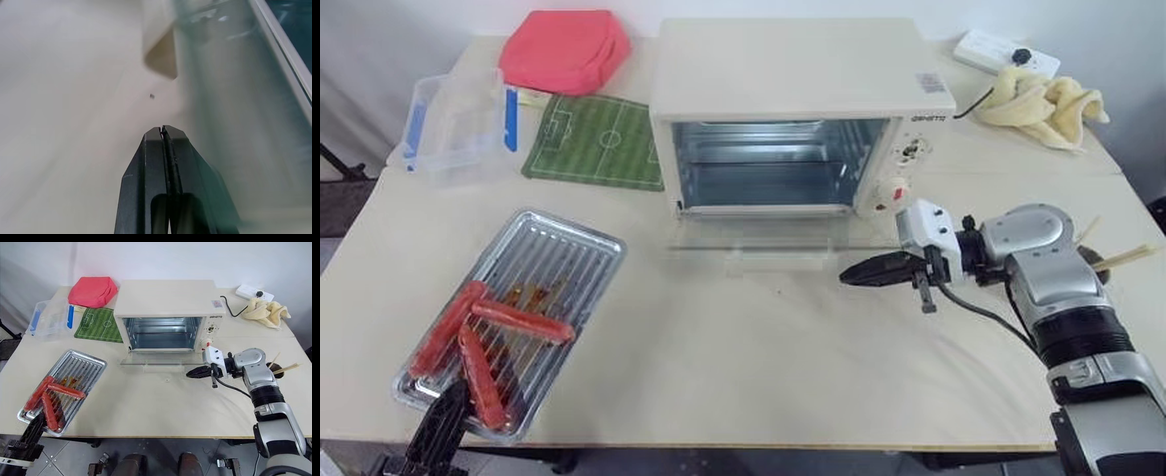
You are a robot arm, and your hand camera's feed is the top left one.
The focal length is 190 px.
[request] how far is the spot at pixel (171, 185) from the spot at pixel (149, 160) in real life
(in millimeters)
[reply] Estimated: 11 mm.
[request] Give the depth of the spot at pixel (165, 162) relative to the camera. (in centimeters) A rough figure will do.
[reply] That's 7 cm.
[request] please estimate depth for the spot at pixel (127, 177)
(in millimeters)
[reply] Roughly 64 mm.
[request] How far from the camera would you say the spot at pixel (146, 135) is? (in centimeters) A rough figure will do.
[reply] It's about 8 cm away.
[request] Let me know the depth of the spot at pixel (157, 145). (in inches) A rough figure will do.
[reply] Somewhere near 3 in.
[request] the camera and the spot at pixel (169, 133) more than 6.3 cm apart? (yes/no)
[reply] Yes
